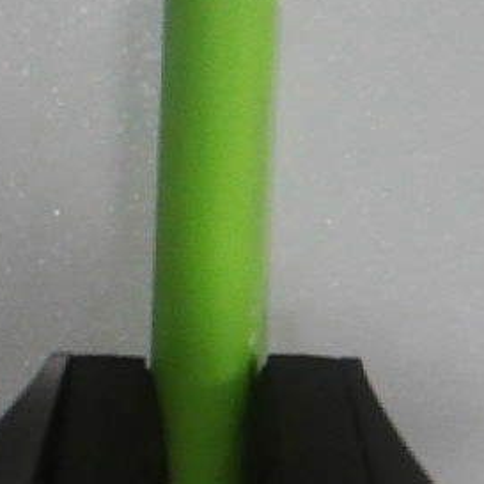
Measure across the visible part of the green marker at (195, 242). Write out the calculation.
Physical size ~ 1.4 cm
Opposite edges: (156, 241), (266, 245)
Apparent size = sqrt((266 - 156)**2 + (245 - 241)**2) = 110 px
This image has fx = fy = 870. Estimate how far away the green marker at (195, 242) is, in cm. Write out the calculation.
Distance = focal length * physical size / apparent size = 870 * 1.4 / 110 = 11.1 cm
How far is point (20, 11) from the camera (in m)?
0.124
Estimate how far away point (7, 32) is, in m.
0.124
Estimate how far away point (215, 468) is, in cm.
11.1
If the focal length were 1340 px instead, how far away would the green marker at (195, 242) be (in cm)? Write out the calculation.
Distance = focal length * physical size / apparent size = 1340 * 1.4 / 110 = 17.1 cm
